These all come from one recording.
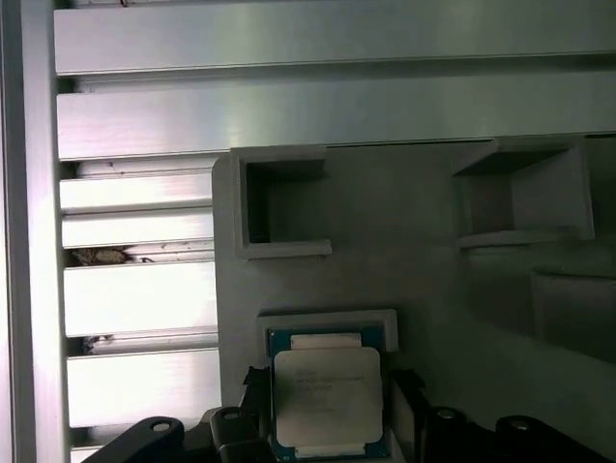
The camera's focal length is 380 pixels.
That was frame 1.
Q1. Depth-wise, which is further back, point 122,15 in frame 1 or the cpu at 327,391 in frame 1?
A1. Point 122,15 in frame 1

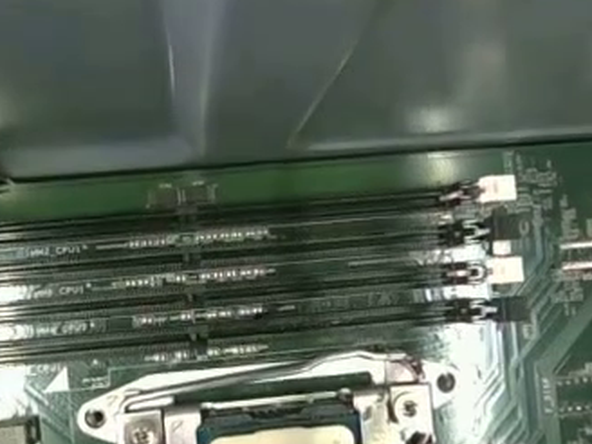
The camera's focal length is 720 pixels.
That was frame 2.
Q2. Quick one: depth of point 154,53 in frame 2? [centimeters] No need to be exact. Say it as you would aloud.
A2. Eleven centimetres

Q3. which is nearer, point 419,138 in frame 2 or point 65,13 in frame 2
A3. Point 65,13 in frame 2

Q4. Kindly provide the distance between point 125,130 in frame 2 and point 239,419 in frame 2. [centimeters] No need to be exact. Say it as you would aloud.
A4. Eight centimetres

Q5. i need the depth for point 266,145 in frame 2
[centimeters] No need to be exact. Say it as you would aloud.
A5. Eighteen centimetres

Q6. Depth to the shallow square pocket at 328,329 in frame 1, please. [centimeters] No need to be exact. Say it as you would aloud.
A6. Sixteen centimetres

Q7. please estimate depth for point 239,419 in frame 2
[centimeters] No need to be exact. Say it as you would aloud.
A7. Eighteen centimetres

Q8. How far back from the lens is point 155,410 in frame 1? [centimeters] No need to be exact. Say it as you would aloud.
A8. Seventeen centimetres

